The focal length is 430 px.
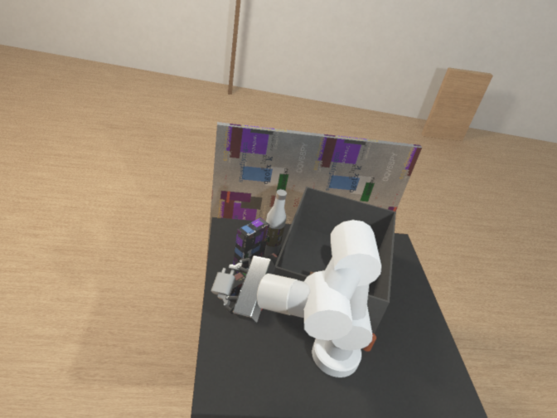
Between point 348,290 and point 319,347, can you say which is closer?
point 348,290

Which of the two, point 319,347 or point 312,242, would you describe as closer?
point 319,347

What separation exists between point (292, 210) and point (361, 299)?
799 mm

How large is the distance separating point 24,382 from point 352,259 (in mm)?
1401

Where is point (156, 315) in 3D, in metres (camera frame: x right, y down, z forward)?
(-0.535, 0.467, 1.885)

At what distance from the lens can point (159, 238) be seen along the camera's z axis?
7.429 feet

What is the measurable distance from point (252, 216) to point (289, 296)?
0.87m

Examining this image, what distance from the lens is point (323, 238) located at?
58.75 inches

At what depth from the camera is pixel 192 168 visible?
282.1 cm

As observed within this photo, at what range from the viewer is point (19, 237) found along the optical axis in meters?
2.11

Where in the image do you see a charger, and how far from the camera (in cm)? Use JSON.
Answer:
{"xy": [224, 283], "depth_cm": 95.1}

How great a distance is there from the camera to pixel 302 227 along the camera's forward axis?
1.52 m

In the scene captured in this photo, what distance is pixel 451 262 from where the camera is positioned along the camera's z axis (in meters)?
2.48

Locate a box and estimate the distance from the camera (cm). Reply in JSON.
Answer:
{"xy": [251, 241], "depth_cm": 123.0}

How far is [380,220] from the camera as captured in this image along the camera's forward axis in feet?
4.66

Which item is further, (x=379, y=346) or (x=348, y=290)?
(x=379, y=346)

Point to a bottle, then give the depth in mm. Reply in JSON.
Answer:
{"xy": [276, 224], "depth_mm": 1306}

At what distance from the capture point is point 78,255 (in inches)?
82.13

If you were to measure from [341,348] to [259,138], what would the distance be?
2.564 ft

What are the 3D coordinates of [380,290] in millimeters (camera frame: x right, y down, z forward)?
(288, 229, 1217)
